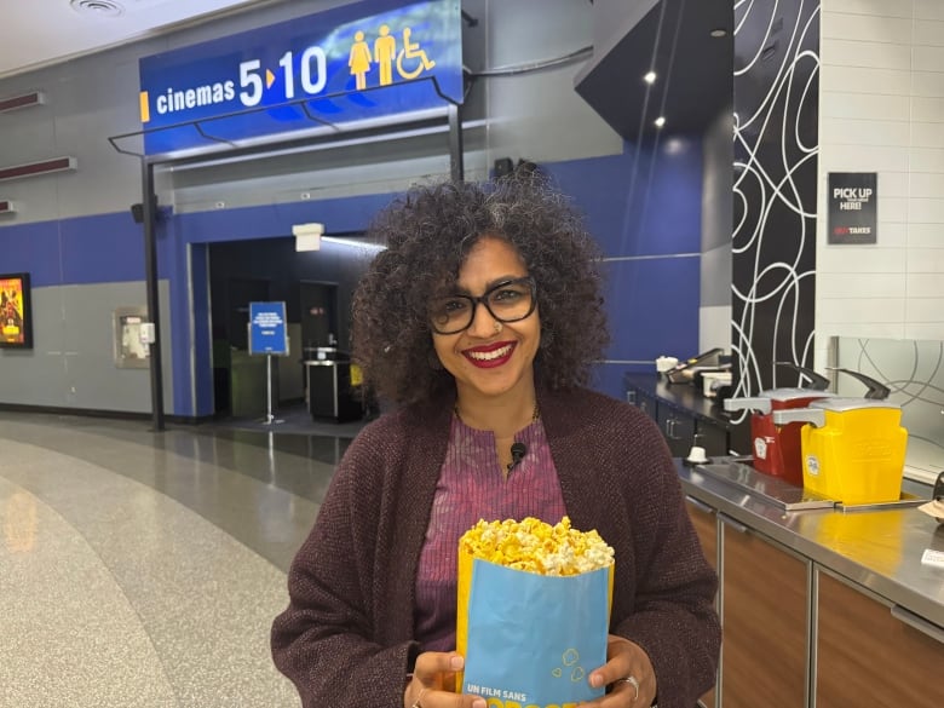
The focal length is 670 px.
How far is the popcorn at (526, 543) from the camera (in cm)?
86.4
